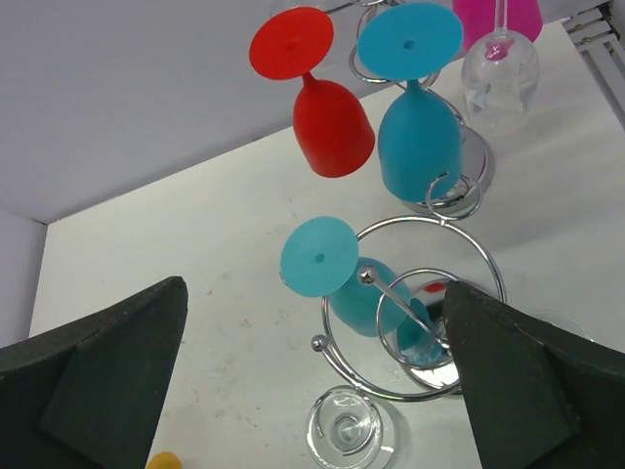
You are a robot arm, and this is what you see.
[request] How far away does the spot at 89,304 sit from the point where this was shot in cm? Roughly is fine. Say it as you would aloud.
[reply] eighty-three centimetres
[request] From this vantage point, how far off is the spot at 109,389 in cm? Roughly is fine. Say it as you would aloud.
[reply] ten centimetres
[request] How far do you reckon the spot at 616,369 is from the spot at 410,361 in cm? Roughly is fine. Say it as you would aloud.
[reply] forty-eight centimetres
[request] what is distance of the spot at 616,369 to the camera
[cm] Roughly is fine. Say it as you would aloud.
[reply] seven centimetres
